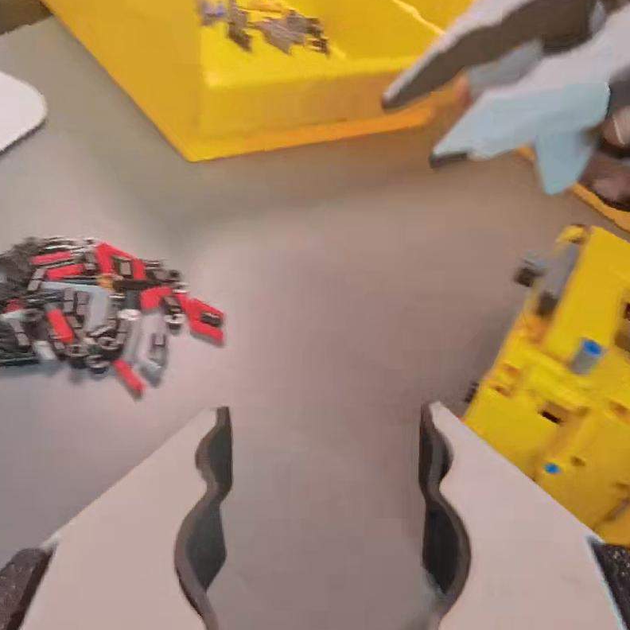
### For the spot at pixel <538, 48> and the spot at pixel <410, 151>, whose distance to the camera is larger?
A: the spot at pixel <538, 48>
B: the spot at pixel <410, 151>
B

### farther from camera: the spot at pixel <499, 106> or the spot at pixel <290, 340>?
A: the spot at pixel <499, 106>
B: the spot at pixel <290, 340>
B

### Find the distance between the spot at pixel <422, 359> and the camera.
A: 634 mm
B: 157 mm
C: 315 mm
C

